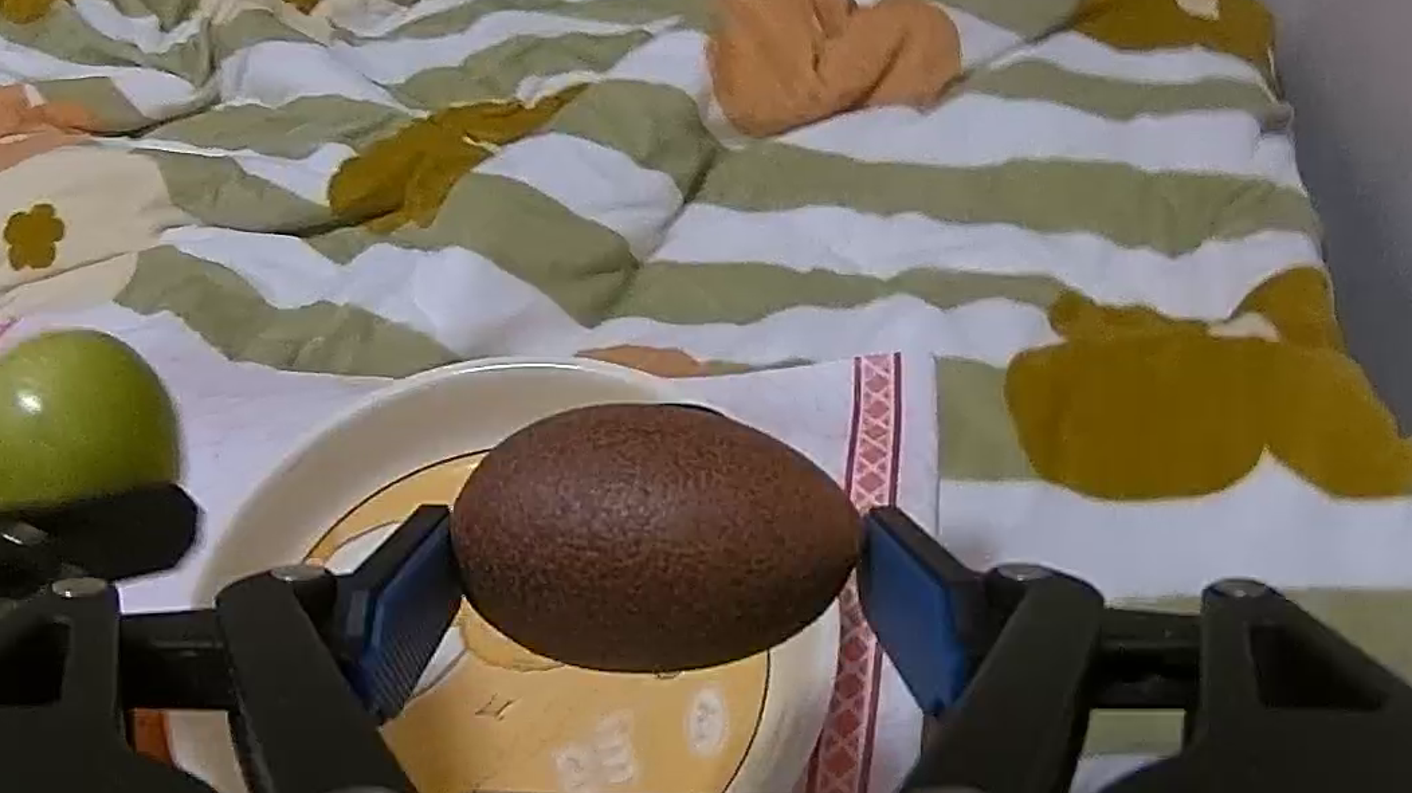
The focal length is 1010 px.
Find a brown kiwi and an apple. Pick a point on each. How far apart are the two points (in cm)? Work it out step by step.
Brown kiwi: at (657, 537), depth ≈ 12.5 cm
Apple: at (66, 423), depth ≈ 17.5 cm
Difference across the image ≈ 11.8 cm
Depth difference = 17.5 - 12.5 = 5.0 cm
Straight-line distance = sqrt(difference across the image^2 + depth difference^2) = sqrt(11.8^2 + 5.0^2) = 12.8 cm
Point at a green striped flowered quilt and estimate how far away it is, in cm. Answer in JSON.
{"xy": [643, 134], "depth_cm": 74.8}
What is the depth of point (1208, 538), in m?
0.387
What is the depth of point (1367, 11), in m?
0.762
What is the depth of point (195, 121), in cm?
90.5
